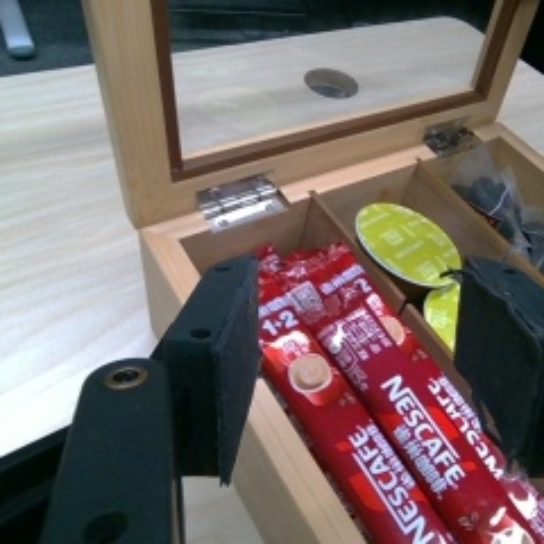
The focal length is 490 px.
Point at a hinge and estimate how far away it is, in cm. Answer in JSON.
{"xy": [234, 202], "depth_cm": 22.0}
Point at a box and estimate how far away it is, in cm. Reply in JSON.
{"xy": [300, 128], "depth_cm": 23.4}
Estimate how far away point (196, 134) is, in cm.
21.2
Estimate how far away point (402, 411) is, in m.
0.17
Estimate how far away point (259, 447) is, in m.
0.16
